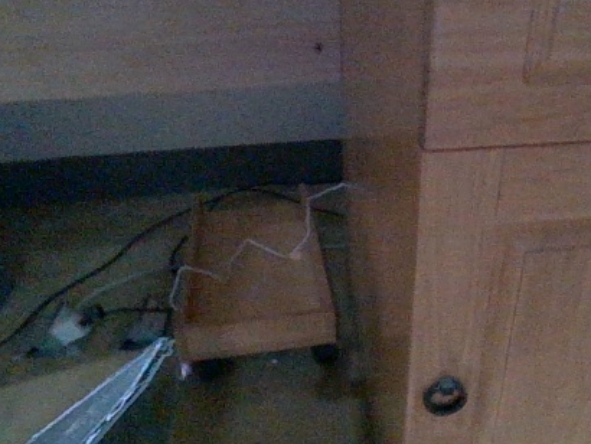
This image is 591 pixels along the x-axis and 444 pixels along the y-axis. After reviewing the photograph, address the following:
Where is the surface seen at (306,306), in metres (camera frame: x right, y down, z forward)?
(0.021, 0.149, 1.020)

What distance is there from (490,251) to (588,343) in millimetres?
151

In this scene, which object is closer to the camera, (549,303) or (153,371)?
(153,371)

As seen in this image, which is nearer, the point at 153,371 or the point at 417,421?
the point at 153,371

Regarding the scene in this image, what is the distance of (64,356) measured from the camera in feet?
4.146

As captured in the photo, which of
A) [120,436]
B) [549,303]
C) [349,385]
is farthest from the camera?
[349,385]

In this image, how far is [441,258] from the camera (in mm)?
431

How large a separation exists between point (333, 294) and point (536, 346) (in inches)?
25.45

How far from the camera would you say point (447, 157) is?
38.5cm

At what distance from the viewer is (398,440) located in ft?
1.897

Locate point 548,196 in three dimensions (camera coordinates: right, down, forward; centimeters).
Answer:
(18.5, -1.9, 40.2)

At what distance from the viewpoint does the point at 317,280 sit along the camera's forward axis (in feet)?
3.551

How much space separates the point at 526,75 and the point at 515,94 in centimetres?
1.3

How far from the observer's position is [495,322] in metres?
0.467

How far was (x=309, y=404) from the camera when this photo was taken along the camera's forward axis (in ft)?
3.189

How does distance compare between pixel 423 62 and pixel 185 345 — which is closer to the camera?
pixel 423 62

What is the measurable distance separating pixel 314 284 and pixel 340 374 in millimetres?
172

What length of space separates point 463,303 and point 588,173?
14.1cm

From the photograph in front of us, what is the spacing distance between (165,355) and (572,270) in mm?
420

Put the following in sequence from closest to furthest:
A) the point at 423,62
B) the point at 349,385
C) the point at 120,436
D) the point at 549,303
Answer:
the point at 120,436 → the point at 423,62 → the point at 549,303 → the point at 349,385

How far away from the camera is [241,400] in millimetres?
1021

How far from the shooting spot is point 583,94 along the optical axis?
14.15 inches

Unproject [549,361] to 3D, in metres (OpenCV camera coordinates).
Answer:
(0.229, 0.126, 0.494)
